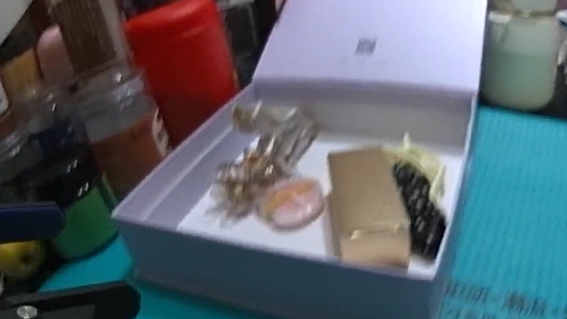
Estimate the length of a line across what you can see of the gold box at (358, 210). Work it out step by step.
Physical size ≈ 4.8 cm
Endpoints: (330, 214), (403, 205)
Size in the image = √((403 − 330)² + (214 − 205)²) = 74 px
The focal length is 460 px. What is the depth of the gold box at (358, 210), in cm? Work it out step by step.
Distance from the camera = focal length × physical size / size in the image = 460 × 4.8 / 74 = 29.8 cm
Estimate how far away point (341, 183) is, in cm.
31.9
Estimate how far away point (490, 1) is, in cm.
42.3
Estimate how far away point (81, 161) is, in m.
0.315
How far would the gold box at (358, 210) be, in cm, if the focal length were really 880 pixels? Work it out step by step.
Distance from the camera = focal length × physical size / size in the image = 880 × 4.8 / 74 = 57.1 cm
